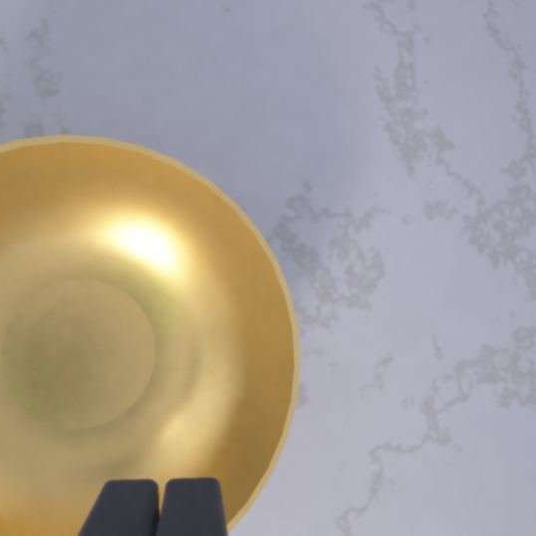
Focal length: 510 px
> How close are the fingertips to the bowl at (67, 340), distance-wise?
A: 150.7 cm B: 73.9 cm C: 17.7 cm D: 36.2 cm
C
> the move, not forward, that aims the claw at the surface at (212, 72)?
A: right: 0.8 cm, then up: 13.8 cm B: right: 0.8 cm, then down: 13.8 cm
A
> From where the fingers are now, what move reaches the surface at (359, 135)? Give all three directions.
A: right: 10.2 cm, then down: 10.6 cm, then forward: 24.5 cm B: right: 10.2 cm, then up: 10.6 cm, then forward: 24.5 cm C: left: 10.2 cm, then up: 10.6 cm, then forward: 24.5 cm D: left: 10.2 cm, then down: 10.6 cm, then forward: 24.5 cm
B
